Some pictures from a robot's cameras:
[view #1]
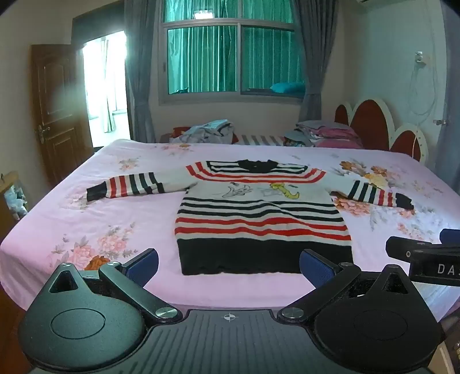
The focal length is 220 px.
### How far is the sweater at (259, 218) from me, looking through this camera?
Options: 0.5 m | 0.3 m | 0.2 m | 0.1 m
0.5 m

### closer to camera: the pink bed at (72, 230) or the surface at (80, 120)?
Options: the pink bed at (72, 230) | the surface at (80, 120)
the pink bed at (72, 230)

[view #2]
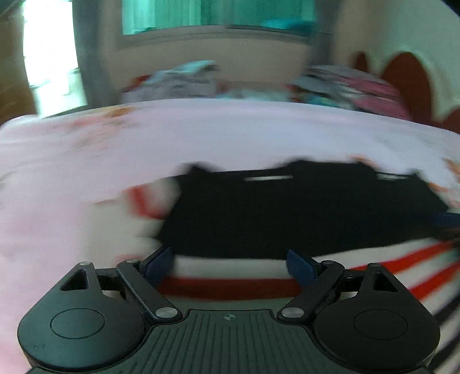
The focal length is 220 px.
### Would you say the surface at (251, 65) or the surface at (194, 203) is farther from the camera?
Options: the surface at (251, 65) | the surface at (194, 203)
the surface at (251, 65)

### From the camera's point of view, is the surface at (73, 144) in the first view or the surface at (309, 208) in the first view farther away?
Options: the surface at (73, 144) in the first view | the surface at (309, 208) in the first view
the surface at (73, 144) in the first view

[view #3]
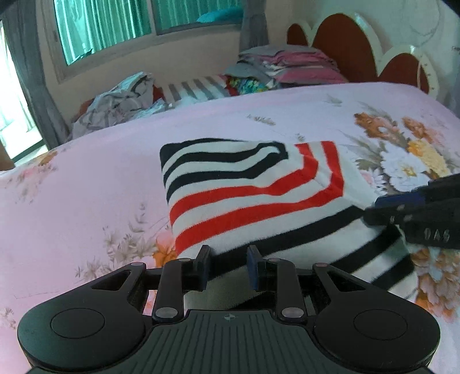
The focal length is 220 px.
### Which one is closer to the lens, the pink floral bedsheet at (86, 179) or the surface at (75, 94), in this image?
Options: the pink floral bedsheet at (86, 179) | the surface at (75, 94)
the pink floral bedsheet at (86, 179)

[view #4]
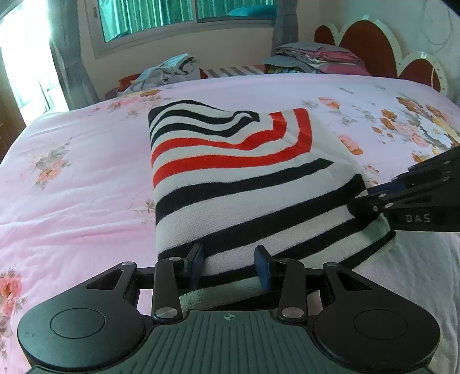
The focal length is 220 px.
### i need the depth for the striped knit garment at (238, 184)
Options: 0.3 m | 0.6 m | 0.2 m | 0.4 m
0.2 m

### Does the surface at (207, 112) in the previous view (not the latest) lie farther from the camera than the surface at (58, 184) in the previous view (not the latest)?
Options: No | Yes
Yes

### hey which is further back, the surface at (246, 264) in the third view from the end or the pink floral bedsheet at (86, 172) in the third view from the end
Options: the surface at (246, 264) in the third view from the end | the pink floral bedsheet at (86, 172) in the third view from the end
the pink floral bedsheet at (86, 172) in the third view from the end

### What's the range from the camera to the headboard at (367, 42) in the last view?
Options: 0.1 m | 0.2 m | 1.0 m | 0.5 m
1.0 m

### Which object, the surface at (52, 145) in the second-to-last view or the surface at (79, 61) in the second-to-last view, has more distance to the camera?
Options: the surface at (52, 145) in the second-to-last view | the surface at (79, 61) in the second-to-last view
the surface at (52, 145) in the second-to-last view

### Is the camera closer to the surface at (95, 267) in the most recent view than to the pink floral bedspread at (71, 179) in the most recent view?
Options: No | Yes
Yes

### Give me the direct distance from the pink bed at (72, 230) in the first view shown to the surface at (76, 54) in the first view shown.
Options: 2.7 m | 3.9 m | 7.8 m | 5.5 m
2.7 m

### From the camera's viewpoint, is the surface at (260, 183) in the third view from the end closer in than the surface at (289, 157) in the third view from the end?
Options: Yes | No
Yes

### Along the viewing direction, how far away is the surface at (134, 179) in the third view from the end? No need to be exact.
0.2 m

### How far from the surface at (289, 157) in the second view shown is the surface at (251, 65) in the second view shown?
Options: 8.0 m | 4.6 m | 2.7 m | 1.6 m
1.6 m

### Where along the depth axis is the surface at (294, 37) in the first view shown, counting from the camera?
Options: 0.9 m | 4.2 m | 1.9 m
1.9 m

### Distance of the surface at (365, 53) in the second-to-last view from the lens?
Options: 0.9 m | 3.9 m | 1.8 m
0.9 m

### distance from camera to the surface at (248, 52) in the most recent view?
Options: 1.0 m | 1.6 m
1.6 m

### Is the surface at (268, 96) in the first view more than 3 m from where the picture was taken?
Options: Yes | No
No

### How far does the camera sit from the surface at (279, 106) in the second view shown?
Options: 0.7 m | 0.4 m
0.4 m

